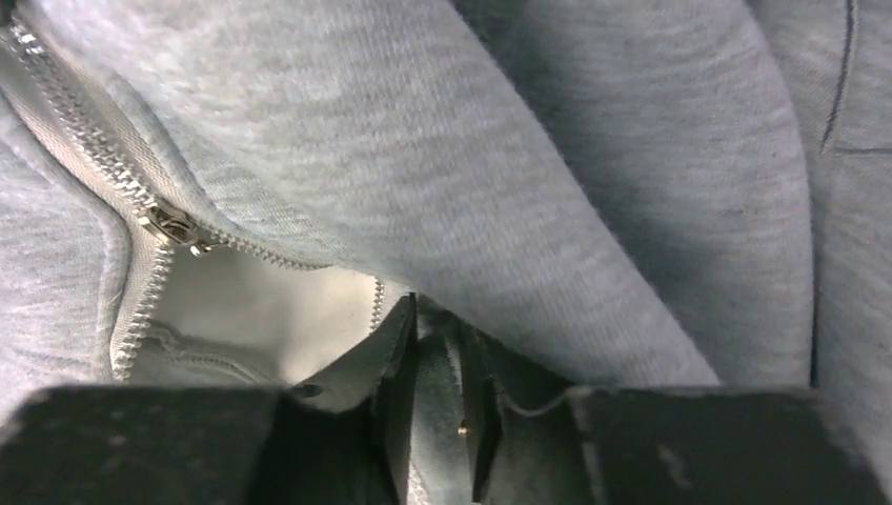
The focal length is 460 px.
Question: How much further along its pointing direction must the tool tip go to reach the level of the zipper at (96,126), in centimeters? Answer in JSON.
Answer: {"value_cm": 1.7}

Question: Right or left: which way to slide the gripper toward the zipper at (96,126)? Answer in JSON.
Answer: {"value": "left"}

